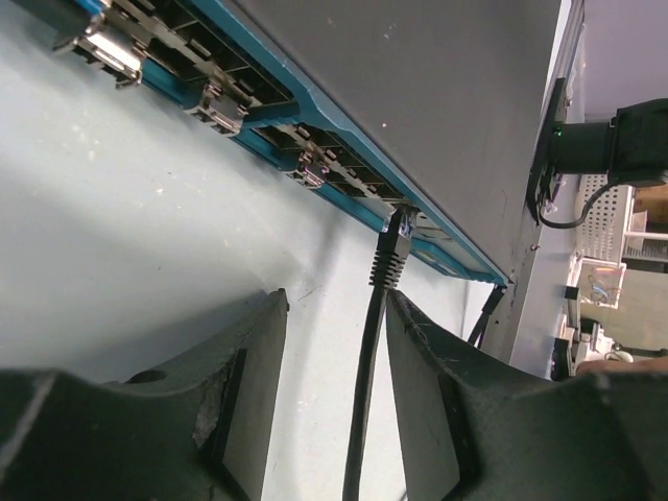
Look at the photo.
- Can you tell me whether the pale worktop at 156,230 or the small black moulded plug at 388,257 is closer to the camera?
- The pale worktop
- I want to know how far the surface at 188,115 is from the camera. (in inches)
- 4.6 inches
- Looking at this photo, what's the depth of the surface at 403,31, in inches?
- 4.9 inches
- Is the gap between the camera and the surface at 38,74 smaller than 8 inches?
- Yes
- Depth to the surface at 91,362, please. (in inches)
- 4.0 inches
- The surface at 437,139 or the surface at 518,209, which one's closer?
- The surface at 437,139
- How far into the scene is the surface at 280,27, counting from the camera, in inches?
- 3.3 inches
